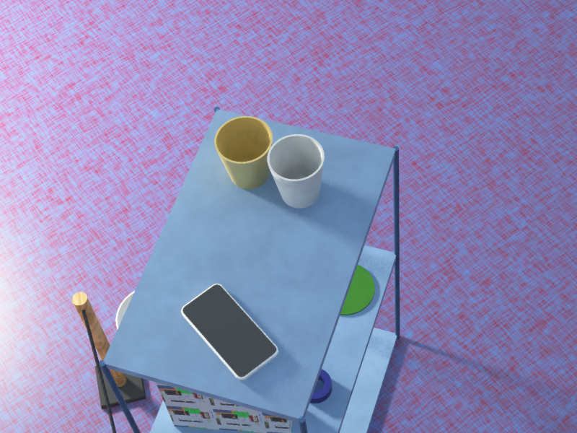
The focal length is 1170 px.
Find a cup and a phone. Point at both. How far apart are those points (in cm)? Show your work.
Cup: pixel (244, 147), depth: about 179.7 cm
Phone: pixel (229, 331), depth: about 164.8 cm
Gap across the image: about 26.8 cm
Depth gap = 179.7 - 164.8 = 14.9 cm
Total distance = sqrt(gap across the image^2 + depth gap^2) = sqrt(26.8^2 + 14.9^2) = 30.7 cm
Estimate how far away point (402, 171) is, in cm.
255.9
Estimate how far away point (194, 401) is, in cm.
182.8
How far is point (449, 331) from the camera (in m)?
2.343
